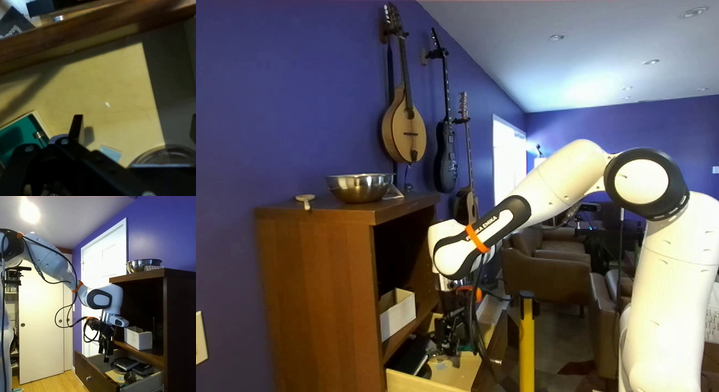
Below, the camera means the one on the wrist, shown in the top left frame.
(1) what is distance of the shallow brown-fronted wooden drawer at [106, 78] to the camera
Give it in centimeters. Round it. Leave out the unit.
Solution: 25
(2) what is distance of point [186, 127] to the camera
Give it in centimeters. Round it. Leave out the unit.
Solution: 27
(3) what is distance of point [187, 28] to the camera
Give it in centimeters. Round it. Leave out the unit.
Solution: 23
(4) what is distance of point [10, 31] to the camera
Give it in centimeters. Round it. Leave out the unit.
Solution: 116
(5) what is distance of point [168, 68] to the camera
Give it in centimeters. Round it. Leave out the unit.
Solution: 25
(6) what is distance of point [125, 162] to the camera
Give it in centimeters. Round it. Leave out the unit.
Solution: 27
